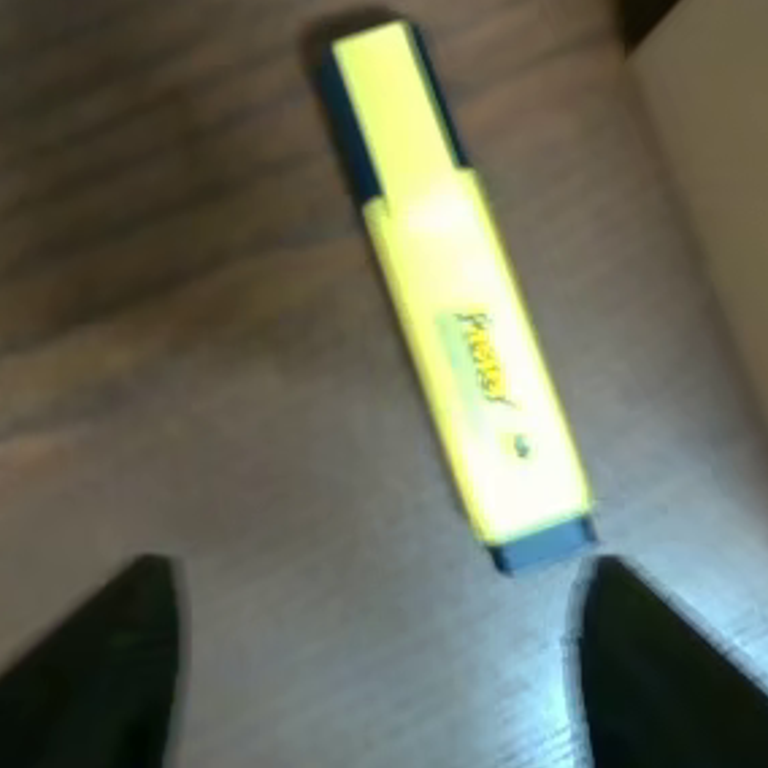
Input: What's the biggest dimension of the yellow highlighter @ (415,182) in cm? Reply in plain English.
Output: 11.6 cm.
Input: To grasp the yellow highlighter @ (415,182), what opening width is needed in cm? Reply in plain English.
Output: Roughly 2.4 cm.
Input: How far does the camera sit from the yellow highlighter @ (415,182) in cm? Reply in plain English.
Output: Close to 18.0 cm.
